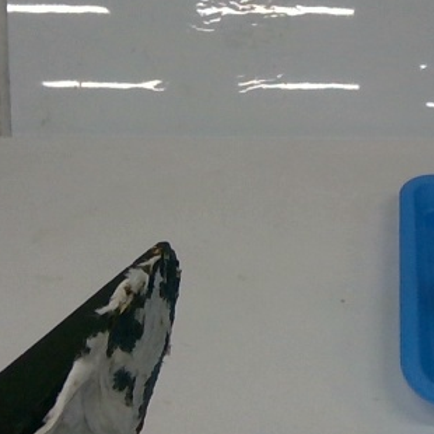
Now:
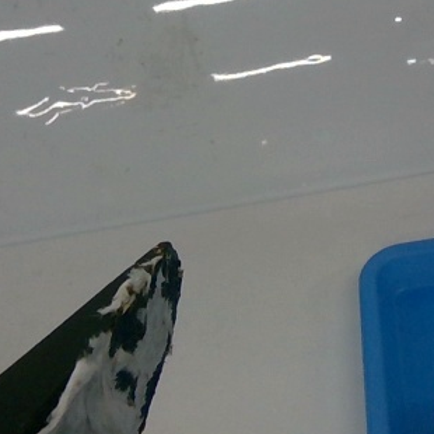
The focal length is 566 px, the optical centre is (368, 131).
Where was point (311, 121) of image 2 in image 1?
[370, 81]
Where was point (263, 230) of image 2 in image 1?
[317, 159]
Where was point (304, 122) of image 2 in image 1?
[364, 81]
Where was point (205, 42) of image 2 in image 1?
[296, 0]
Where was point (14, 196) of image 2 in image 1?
[112, 100]
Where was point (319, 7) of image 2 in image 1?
out of view
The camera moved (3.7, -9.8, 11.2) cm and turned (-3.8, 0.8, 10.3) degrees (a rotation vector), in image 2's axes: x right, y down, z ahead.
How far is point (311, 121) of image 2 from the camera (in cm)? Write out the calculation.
In image 1: (370, 81)
Lens distortion: small
Corrected for the turn = (370, 81) rotated by (3.8, -0.8, -10.3) degrees = (350, 44)
Disparity in y = 44 − 121 = -77 px
Pixels from centre = 44 − 131 = -87 px
Depth = (focal length × move down − pixels from centre × move ahead) / disparity = (566 × (-9.8) − (-87) × 11.2) / (-77) = (-5546.8 − (-974.4)) / (-77) = -4572.4 / (-77) = 59.4 cm
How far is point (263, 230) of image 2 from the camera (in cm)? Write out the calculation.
In image 1: (317, 159)
Lens distortion: small
Corrected for the turn = (317, 159) rotated by (3.8, -0.8, -10.3) degrees = (312, 131)
Disparity in y = 131 − 230 = -99 px
Pixels from centre = 131 − 131 = 0 px
Depth = (focal length × move down − pixels from centre × move ahead) / disparity = (566 × (-9.8) − 0 × 11.2) / (-99) = (-5546.8 − 0) / (-99) = -5546.8 / (-99) = 56.0 cm
